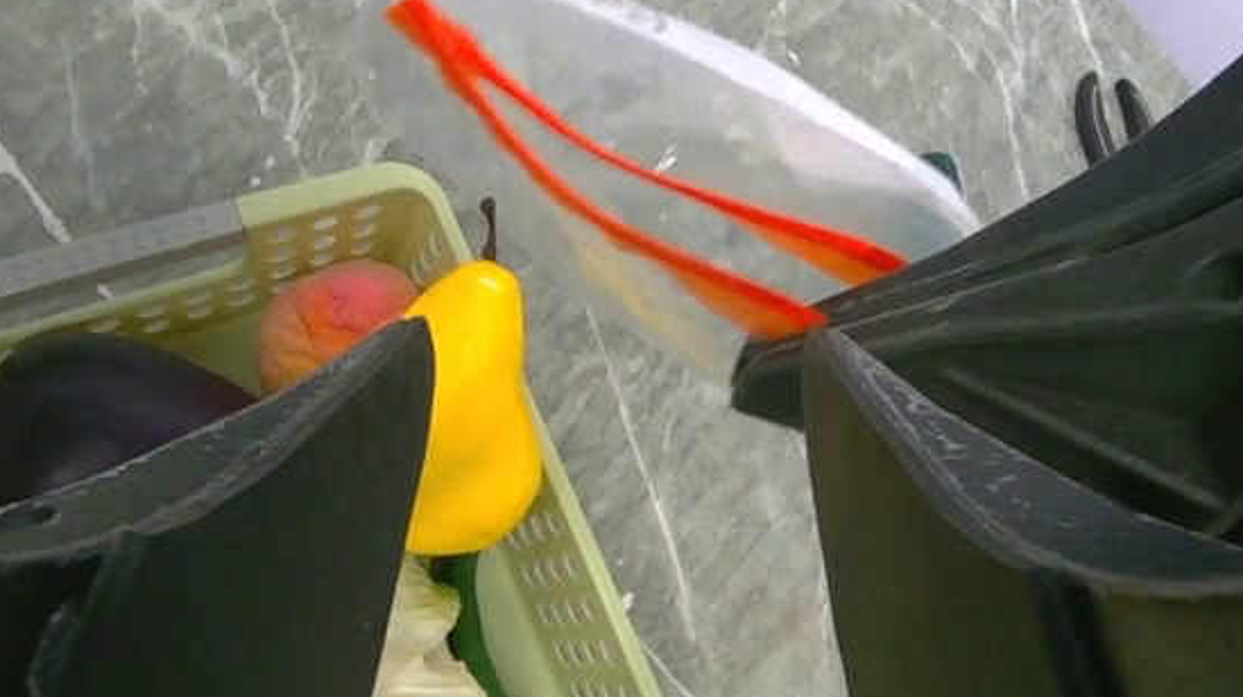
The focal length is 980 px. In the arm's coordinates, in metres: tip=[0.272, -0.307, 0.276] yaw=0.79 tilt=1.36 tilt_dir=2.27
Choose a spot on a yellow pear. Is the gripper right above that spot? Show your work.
Yellow pear: pixel (472, 406)
Spot straight below the gripper: (384, 559)
Gap right in the picture ≈ 0.004 m
Gap up in the picture ≈ 0.028 m
Picture right, in the arm's axes = (cos(yaw), sin(yaw)) = (cos(0.79), sin(0.79)) = (0.704, 0.710)
Picture up, in the arm's axes = (-sin(yaw), cos(yaw)) = (-0.710, 0.704)
Move = gap right · picture right + gap up · picture up = 0.004 · (0.704, 0.710) + 0.028 · (-0.710, 0.704) = (-0.017, 0.023) m
Target = tip + move = (0.272, -0.307) + (-0.017, 0.023) = (0.255, -0.284) m
Length of the move = √((-0.017)² + 0.023²) = 0.029 m
Lined up (within 0.02 m)? 0.029 ≥ 0.02, so no
